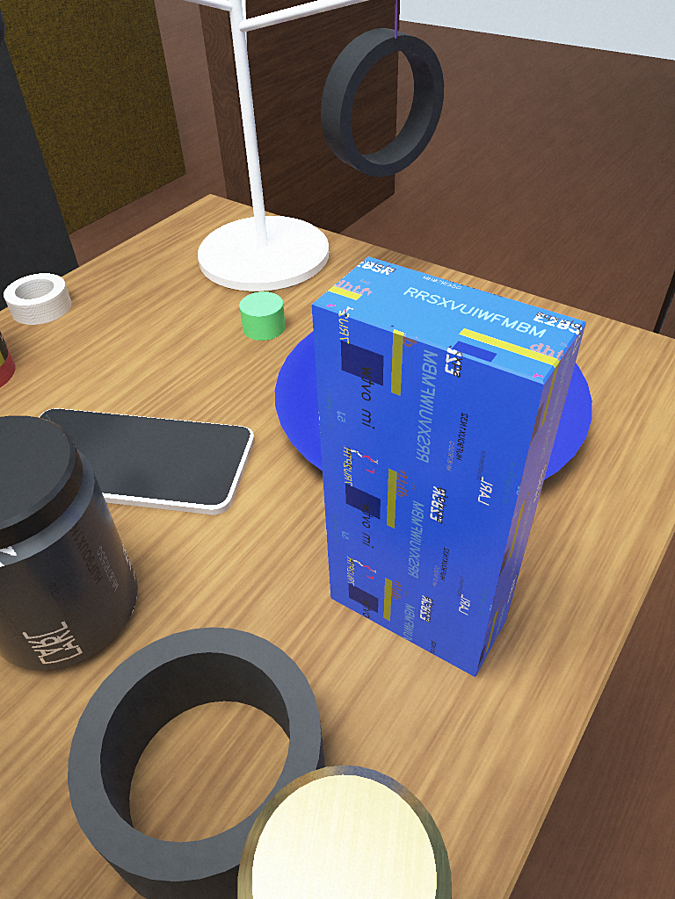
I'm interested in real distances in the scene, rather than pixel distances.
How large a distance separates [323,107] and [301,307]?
157mm

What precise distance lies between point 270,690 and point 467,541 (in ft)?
0.367

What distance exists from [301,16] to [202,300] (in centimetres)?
22.7

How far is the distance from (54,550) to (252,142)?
1.313 ft

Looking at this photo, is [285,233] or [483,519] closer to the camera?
[483,519]

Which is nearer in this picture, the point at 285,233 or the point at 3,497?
the point at 3,497

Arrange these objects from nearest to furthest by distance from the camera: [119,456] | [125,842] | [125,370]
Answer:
[125,842] → [119,456] → [125,370]

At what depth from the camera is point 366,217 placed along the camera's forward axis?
101.28 inches

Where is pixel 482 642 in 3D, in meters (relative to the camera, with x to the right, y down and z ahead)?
(0.067, 0.089, 0.321)

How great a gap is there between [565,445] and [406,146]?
0.876 feet

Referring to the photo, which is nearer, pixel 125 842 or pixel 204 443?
pixel 125 842

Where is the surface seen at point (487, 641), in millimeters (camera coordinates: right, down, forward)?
(72, 92, 331)

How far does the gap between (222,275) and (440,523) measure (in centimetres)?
39.2

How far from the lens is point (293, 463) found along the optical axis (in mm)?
455

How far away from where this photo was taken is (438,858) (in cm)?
17.1

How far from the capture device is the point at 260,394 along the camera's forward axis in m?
0.505

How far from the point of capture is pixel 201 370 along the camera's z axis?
528 mm

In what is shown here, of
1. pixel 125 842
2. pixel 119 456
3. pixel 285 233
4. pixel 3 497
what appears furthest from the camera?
pixel 285 233

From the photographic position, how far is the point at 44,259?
966 mm

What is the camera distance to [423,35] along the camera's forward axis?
13.883 feet

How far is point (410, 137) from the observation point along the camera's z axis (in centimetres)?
53.3

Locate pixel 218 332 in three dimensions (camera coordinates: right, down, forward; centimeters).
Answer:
(-9.7, -9.5, 56.2)

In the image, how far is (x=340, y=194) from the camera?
7.854 ft
